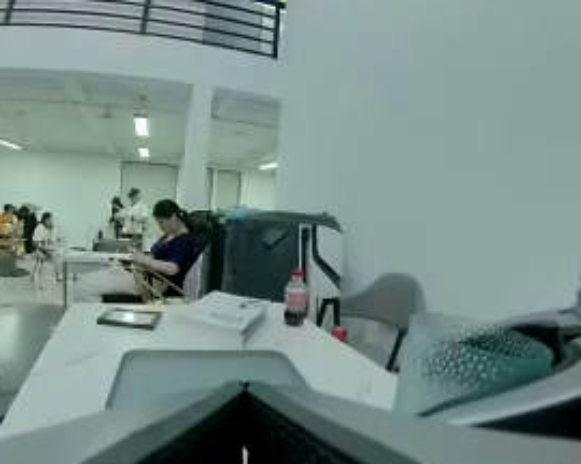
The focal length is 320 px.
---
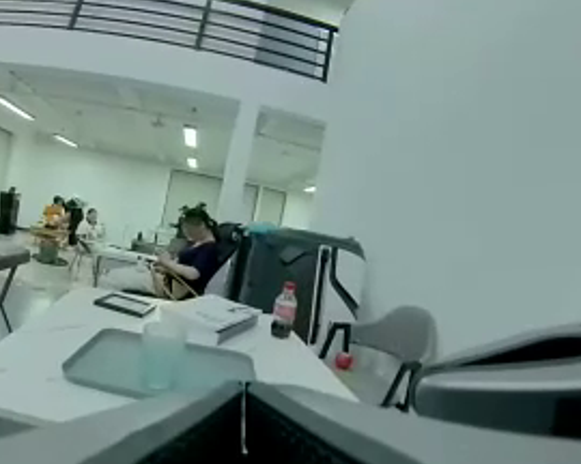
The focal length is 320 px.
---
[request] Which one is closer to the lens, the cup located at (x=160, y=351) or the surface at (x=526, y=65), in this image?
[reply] cup located at (x=160, y=351)
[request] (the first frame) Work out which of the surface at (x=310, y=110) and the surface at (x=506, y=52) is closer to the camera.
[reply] surface at (x=506, y=52)
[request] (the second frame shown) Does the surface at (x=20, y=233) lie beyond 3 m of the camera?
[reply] Yes.
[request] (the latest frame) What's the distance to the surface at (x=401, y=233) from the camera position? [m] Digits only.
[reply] 1.92
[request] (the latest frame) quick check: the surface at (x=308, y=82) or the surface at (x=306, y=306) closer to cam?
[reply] surface at (x=306, y=306)
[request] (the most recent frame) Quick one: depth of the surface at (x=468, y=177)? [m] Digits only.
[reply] 1.50
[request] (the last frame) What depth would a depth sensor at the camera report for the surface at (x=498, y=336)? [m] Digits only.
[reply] 1.19
